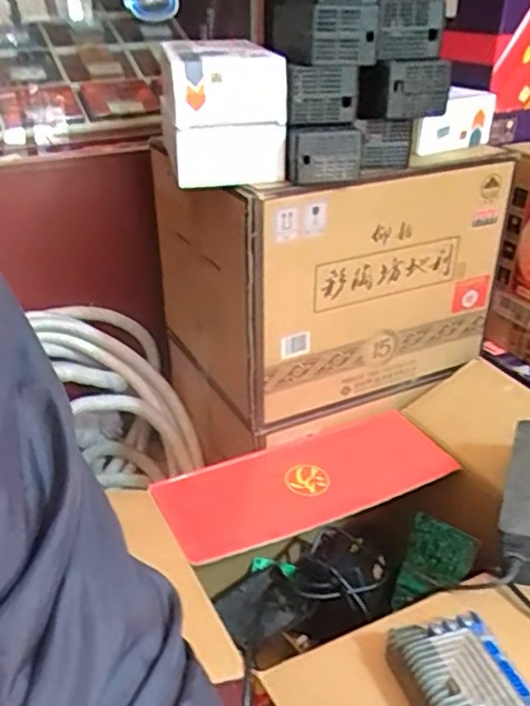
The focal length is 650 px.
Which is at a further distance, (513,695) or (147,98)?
(147,98)

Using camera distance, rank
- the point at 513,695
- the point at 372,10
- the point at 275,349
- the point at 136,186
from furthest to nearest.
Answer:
1. the point at 136,186
2. the point at 275,349
3. the point at 372,10
4. the point at 513,695

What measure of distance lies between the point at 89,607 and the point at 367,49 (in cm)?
58.8

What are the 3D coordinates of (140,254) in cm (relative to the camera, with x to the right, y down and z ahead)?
(-20.5, -16.3, 106.7)

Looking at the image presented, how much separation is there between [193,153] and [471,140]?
0.382m

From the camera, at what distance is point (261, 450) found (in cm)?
84.7

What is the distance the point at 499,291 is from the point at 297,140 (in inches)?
17.37

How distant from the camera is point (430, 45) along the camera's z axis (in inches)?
25.99

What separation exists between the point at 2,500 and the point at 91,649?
0.246 ft

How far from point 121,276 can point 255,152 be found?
50.2cm

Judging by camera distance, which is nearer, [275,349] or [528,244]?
[275,349]

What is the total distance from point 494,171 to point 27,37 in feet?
2.498

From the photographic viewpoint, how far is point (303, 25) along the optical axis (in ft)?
2.133

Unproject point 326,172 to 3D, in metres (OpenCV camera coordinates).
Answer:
(0.064, -0.188, 0.680)

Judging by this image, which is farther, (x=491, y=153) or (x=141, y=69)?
(x=141, y=69)

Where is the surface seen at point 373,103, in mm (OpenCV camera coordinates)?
(115, -264, 690)

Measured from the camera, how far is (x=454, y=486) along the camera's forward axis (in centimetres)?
84.2

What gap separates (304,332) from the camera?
792 millimetres

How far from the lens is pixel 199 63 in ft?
2.068

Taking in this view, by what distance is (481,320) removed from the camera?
0.944 m

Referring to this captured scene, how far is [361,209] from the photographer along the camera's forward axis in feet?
2.449

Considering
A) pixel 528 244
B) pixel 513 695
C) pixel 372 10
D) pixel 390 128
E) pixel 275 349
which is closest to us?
pixel 513 695

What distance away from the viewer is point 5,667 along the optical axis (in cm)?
24.0
